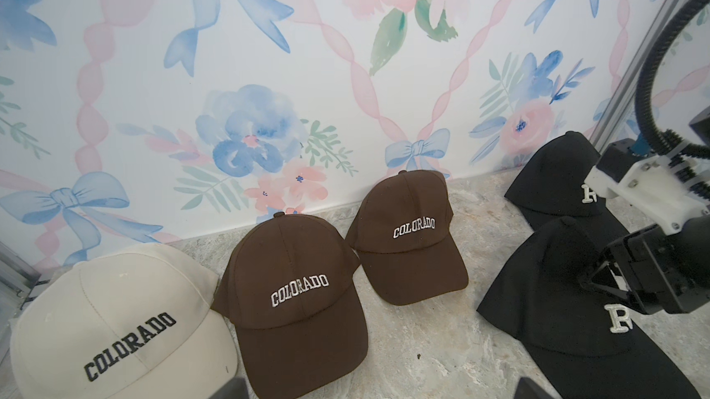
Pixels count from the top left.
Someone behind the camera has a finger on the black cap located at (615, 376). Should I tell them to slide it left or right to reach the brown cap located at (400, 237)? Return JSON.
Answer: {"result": "left"}
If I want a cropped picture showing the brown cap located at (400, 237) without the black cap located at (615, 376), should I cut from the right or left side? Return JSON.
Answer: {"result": "right"}
